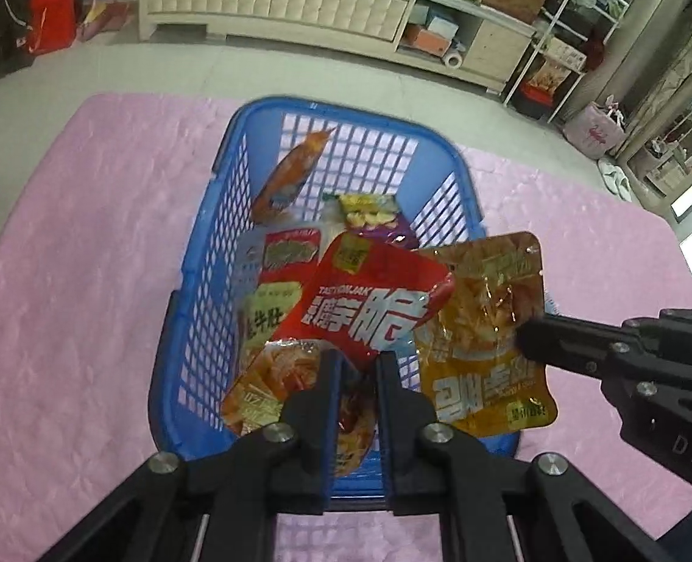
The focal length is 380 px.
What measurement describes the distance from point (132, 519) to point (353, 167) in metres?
0.291

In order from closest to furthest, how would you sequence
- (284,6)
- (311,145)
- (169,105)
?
(311,145)
(169,105)
(284,6)

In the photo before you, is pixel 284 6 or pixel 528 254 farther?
pixel 284 6

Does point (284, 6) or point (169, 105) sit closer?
point (169, 105)

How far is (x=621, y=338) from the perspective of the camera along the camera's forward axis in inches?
4.42

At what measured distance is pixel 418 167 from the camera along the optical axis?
0.296m

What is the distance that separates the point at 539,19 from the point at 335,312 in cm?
179.8

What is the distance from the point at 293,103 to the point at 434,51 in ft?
4.803

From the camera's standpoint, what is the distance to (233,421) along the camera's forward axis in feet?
0.416

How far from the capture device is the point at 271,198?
0.293 meters

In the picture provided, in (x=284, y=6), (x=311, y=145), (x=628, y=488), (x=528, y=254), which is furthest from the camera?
(x=284, y=6)

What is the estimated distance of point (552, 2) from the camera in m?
1.098

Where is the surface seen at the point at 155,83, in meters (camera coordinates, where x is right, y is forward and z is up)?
(-0.669, 1.045, 0.677)

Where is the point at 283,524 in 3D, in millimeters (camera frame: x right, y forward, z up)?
(-44, 219, -171)

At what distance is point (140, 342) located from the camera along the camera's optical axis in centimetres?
25.9

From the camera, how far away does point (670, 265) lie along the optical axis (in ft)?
1.745

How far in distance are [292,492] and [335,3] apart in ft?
5.124

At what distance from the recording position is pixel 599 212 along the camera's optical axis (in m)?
0.527

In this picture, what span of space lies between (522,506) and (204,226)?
0.182m

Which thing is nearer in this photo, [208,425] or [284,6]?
[208,425]

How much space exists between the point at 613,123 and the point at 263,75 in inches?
63.57

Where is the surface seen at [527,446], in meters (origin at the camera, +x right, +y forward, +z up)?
(0.166, 0.292, -0.155)

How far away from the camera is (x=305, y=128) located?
27.1 centimetres
